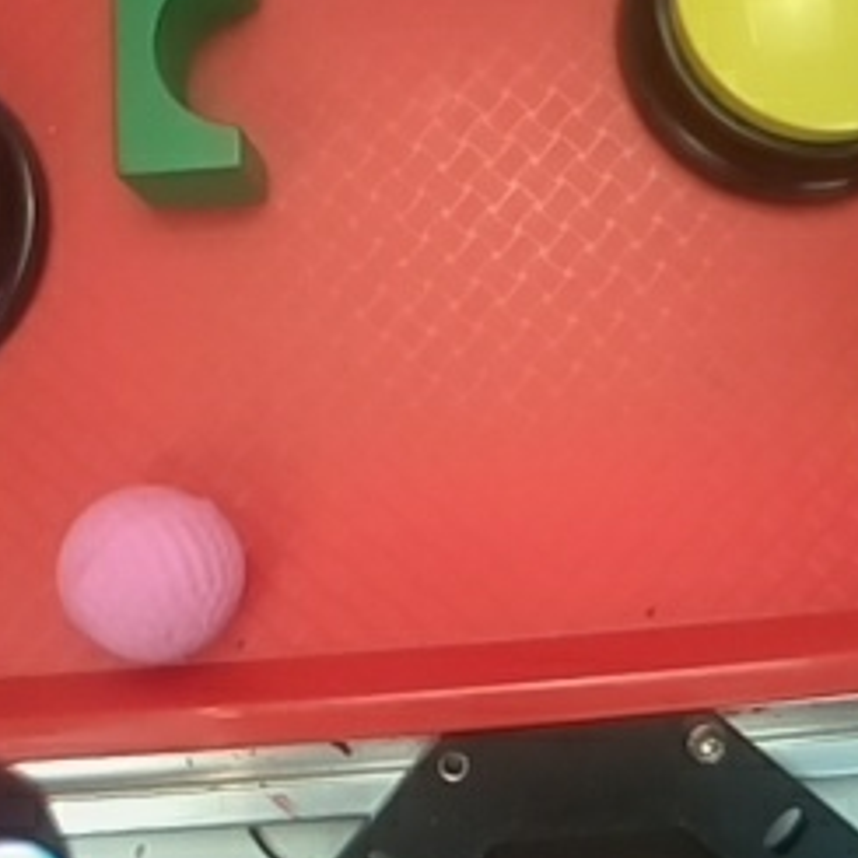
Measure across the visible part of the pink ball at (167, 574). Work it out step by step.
Actual size ~ 3.9 cm
Edge pixels: (57, 574), (246, 574)
Apparent size = 246 - 57 = 189 px
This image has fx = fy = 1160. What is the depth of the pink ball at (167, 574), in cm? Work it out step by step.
Distance = focal length * actual size / apparent size = 1160 * 3.9 / 189 = 23.9 cm
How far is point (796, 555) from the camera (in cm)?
27.7
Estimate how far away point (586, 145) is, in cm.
28.1
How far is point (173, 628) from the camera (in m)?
0.241
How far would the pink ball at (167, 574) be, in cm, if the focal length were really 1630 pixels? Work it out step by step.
Distance = focal length * actual size / apparent size = 1630 * 3.9 / 189 = 33.6 cm
